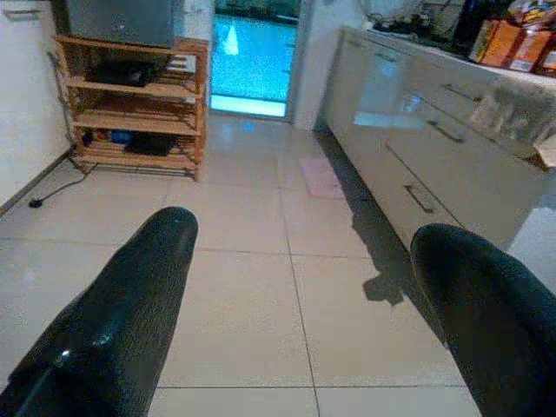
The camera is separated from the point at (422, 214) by 1172 mm.
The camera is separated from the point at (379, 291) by 1170 mm.
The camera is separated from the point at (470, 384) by 87 mm.
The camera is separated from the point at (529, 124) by 775 mm.
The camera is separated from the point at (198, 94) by 1428 mm.
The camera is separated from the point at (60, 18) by 1351 mm.
